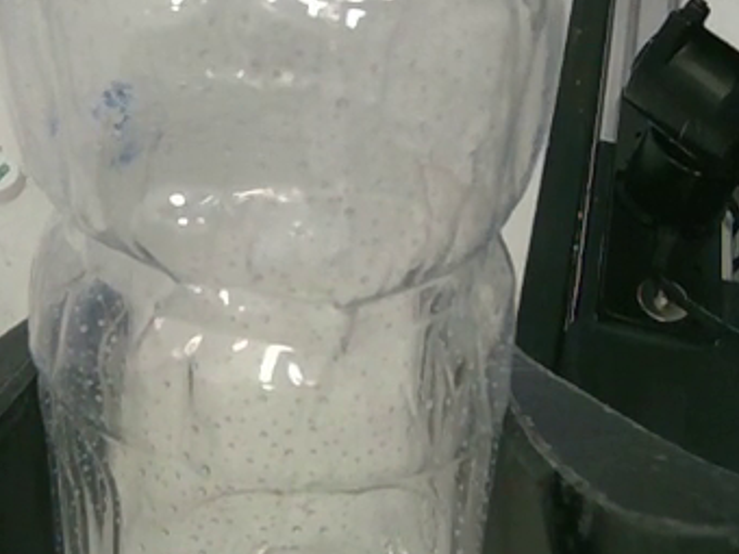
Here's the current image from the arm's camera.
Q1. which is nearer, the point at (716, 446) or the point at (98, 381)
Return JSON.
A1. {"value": "point at (98, 381)"}

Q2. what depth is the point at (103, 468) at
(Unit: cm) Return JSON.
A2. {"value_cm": 10.2}

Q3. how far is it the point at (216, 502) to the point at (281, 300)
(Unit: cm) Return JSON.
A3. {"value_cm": 2.2}

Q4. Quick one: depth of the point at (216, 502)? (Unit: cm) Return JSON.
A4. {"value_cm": 9.9}

